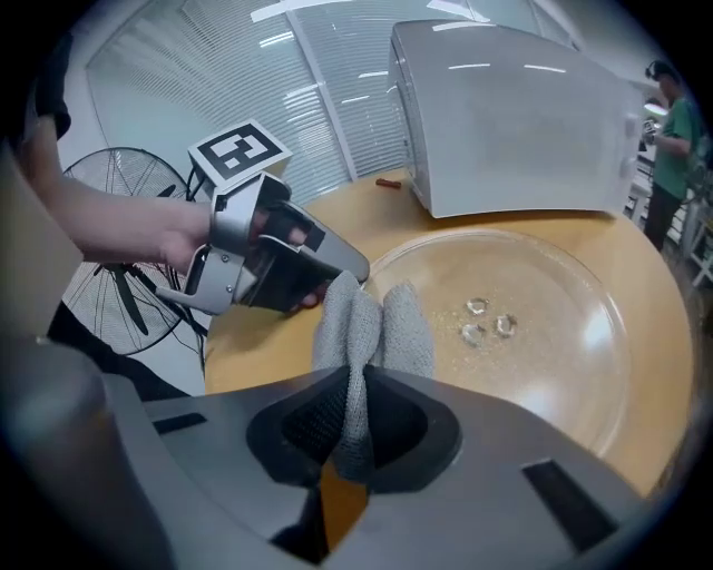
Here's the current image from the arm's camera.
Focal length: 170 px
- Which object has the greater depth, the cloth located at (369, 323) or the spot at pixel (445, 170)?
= spot at pixel (445, 170)
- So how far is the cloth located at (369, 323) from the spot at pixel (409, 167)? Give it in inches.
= 13.0
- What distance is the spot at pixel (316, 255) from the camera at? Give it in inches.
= 5.3
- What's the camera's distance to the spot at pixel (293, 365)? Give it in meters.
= 0.141
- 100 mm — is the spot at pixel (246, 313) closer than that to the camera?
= no
